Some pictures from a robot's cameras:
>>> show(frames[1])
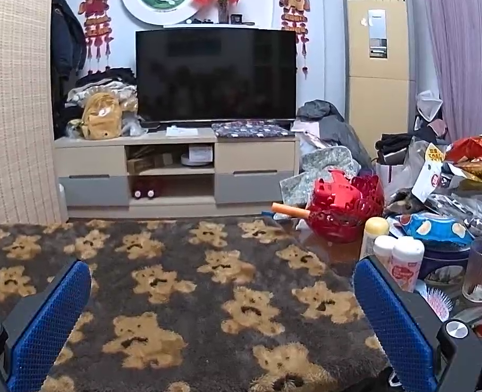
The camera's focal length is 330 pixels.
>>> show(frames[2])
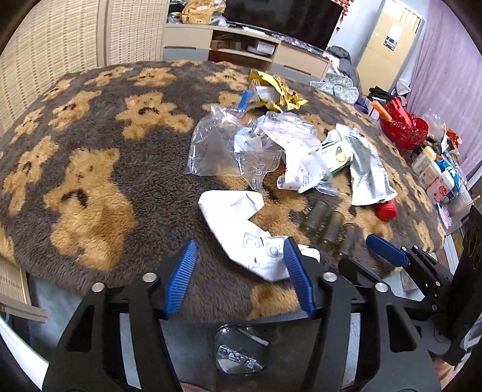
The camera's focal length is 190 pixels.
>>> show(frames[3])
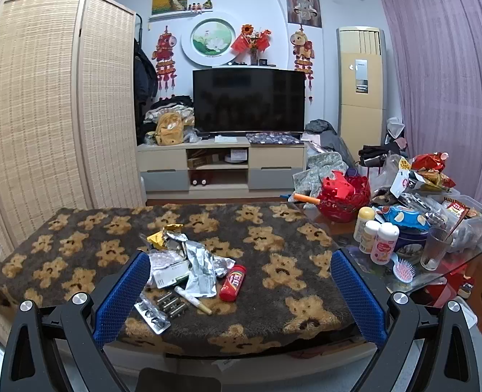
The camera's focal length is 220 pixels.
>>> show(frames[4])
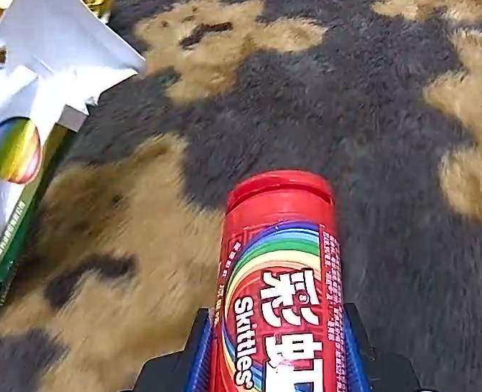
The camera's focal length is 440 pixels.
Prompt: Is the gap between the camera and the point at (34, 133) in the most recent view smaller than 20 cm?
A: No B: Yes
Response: B

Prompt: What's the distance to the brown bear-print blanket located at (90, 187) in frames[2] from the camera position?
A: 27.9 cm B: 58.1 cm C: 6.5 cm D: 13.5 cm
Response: D

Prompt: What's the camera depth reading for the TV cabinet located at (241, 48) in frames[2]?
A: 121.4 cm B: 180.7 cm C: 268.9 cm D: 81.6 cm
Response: A

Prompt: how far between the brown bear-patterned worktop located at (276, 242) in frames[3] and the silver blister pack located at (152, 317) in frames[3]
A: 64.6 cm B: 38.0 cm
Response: B

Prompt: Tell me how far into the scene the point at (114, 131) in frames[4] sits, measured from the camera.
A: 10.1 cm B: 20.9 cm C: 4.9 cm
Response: B

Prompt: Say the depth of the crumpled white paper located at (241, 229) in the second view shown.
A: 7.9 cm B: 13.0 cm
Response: B

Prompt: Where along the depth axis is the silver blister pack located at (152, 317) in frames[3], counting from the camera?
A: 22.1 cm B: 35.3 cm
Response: B

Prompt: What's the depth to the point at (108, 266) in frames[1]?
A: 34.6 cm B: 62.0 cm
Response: B

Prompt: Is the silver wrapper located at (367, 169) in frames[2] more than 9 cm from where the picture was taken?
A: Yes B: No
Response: A

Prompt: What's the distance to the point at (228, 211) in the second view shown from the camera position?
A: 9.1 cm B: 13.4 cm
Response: B

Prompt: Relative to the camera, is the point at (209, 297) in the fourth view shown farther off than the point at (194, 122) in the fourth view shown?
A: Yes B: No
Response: B

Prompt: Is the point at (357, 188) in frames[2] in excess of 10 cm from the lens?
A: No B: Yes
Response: B

